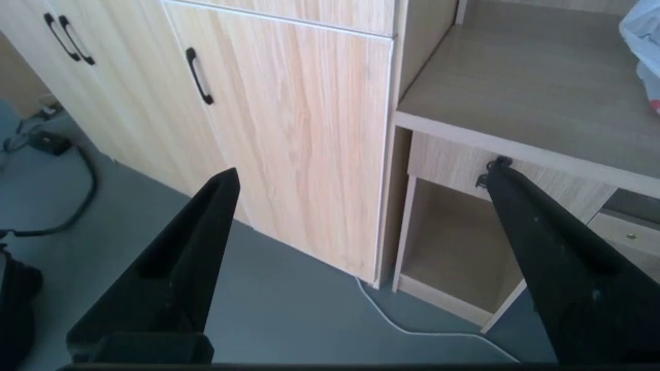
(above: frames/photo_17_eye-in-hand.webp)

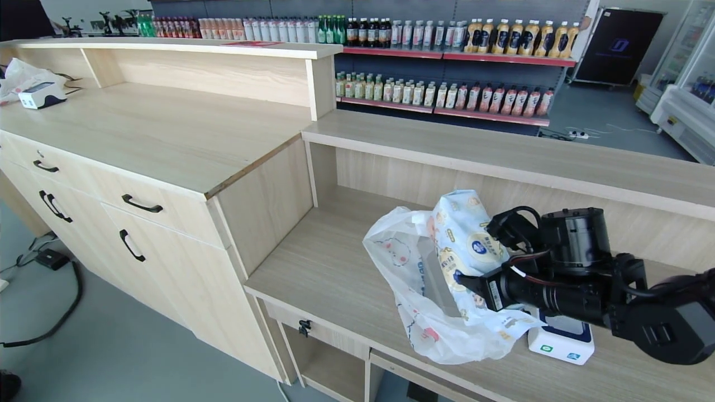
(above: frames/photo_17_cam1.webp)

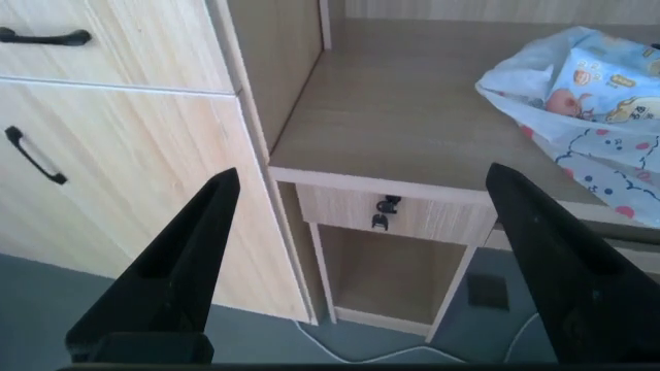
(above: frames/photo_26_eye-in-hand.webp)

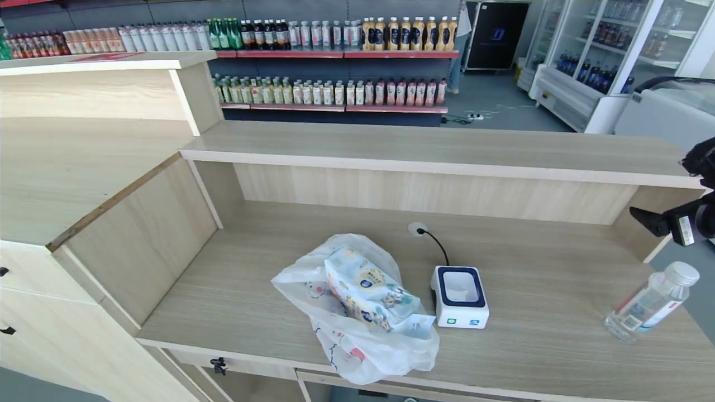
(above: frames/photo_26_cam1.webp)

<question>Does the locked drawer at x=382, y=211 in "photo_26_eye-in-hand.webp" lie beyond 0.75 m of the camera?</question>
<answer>no</answer>
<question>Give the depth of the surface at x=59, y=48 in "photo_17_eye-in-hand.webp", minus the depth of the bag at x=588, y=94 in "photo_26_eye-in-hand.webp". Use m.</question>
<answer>0.442 m</answer>
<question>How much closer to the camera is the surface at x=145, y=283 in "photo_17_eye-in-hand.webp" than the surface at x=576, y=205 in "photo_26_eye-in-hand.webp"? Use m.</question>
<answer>0.312 m</answer>
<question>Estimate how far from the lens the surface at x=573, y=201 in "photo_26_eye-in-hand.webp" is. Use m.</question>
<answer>approximately 0.391 m</answer>
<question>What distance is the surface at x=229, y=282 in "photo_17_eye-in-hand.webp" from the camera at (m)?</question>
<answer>approximately 1.033 m</answer>
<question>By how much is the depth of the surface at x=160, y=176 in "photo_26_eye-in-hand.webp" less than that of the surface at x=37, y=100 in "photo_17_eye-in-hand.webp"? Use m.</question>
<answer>0.939 m</answer>
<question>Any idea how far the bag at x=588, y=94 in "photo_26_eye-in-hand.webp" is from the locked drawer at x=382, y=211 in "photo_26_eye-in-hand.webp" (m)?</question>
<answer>approximately 0.289 m</answer>
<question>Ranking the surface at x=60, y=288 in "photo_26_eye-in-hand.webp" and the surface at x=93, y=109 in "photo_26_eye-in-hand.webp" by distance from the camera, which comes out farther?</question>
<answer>the surface at x=60, y=288 in "photo_26_eye-in-hand.webp"</answer>
